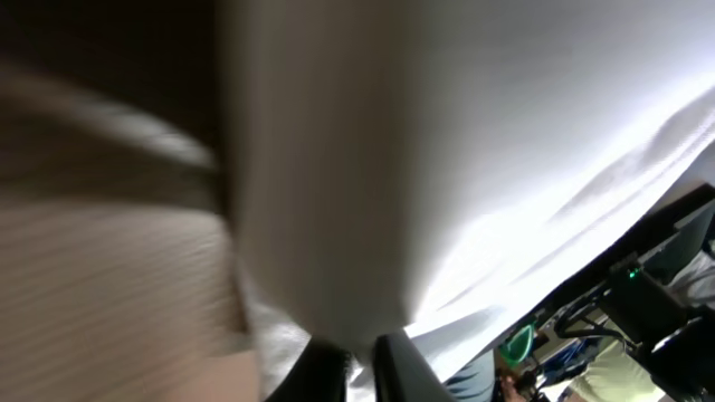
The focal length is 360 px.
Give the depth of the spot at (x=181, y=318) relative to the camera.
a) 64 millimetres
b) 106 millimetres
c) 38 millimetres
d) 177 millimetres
b
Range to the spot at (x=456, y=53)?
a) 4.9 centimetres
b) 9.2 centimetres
b
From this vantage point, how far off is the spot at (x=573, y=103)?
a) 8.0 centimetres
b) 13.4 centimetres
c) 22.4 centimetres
b
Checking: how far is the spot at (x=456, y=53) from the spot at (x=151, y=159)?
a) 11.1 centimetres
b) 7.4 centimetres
b
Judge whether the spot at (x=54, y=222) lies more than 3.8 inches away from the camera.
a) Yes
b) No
b
